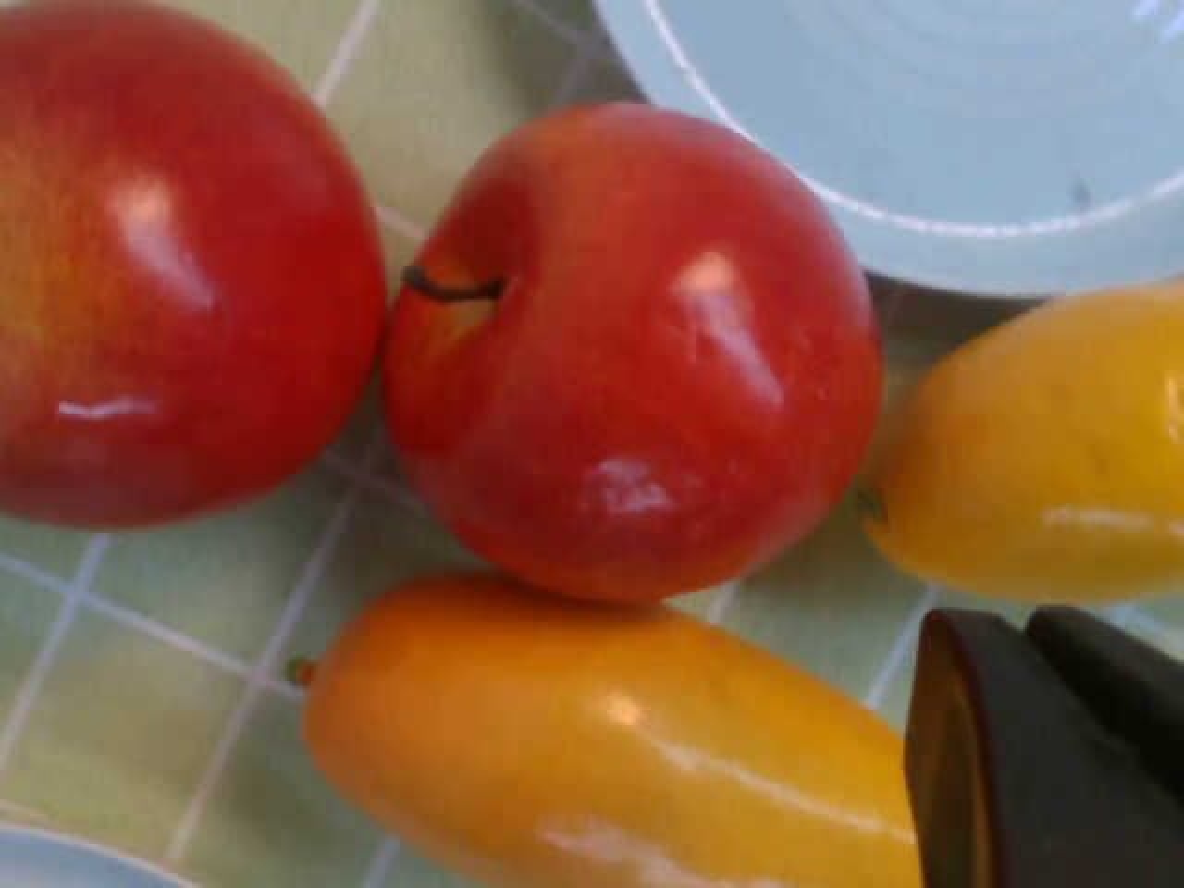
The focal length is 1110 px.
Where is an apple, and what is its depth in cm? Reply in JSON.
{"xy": [635, 365], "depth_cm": 15.5}
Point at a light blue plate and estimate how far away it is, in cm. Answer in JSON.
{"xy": [988, 147], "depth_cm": 22.3}
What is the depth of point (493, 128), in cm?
21.8
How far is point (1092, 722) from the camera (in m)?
0.087
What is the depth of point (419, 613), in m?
0.190
